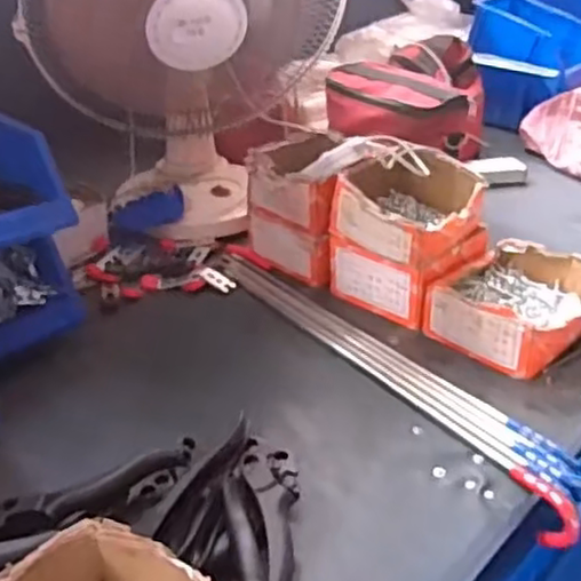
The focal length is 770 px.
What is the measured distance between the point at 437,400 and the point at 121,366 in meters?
0.34

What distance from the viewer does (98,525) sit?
53.6 centimetres

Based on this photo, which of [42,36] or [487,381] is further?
[42,36]

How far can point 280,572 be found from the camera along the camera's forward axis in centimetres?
57.9

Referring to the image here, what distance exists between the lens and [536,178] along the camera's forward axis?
4.322 ft

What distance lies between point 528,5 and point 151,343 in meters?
1.13

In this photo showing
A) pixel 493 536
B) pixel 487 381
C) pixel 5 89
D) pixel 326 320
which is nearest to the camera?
pixel 493 536

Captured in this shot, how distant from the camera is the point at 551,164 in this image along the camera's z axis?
1353 mm

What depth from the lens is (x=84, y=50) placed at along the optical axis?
1.01 metres

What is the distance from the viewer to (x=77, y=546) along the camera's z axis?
20.94 inches

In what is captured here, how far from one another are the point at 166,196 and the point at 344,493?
531 mm

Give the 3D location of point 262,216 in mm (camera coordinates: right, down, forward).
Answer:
(-38, -100, 1003)

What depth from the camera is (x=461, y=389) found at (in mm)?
796

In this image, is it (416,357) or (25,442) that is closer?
(25,442)

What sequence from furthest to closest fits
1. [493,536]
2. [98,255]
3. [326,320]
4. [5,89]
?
[5,89] → [98,255] → [326,320] → [493,536]

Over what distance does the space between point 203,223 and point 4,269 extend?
11.79 inches

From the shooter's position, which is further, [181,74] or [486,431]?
[181,74]

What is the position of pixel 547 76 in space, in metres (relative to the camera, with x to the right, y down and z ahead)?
(0.480, -0.406, 1.435)

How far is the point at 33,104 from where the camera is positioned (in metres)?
1.30

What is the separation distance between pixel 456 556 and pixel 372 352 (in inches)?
10.85

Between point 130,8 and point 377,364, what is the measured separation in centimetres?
59.6

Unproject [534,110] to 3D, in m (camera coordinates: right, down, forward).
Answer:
(0.457, -0.343, 1.442)

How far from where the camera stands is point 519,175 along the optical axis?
1.29 meters
